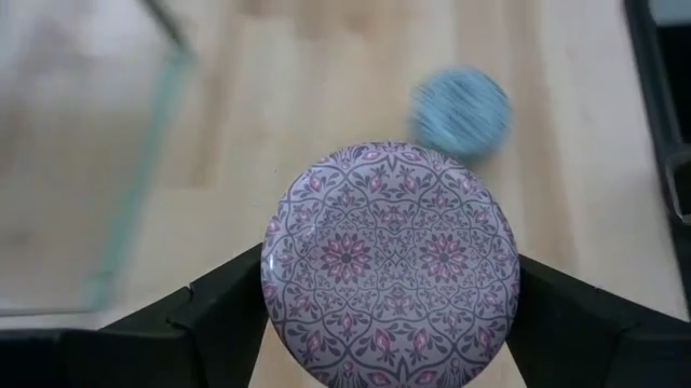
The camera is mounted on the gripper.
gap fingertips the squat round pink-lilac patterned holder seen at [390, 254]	3.1cm
